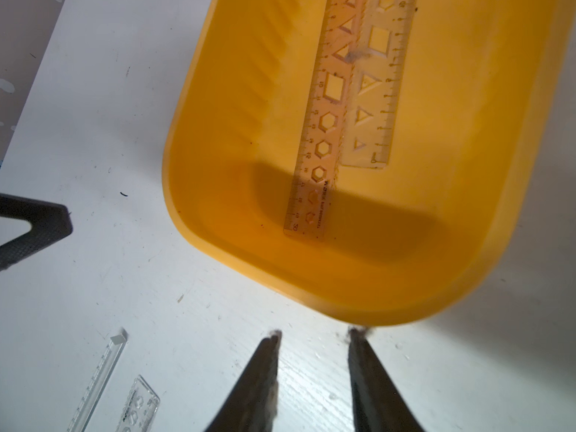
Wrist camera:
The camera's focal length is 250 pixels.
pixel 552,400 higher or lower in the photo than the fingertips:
Lower.
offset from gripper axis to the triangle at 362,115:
Right by 3.4 centimeters, up by 6.6 centimeters.
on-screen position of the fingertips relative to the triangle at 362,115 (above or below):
Below.
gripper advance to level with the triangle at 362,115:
11.0 centimeters.
